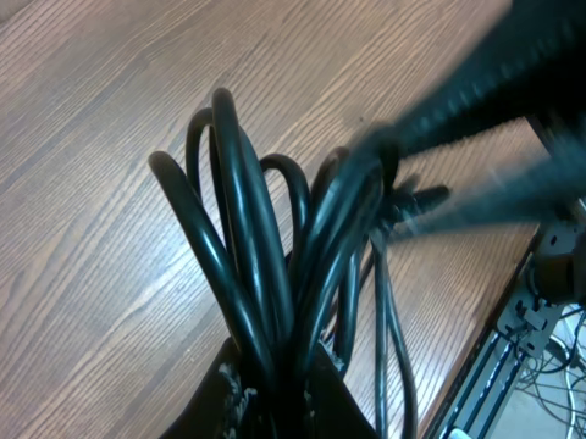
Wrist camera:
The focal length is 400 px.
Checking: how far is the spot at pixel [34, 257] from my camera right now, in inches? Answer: 18 in.
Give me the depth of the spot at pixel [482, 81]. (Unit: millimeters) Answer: 115 mm.
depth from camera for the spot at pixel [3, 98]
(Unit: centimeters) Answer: 48 cm.
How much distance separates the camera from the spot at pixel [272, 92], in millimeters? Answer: 556 mm.
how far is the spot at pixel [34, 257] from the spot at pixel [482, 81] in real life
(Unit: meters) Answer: 0.49 m.
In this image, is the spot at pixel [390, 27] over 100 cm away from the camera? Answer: No.
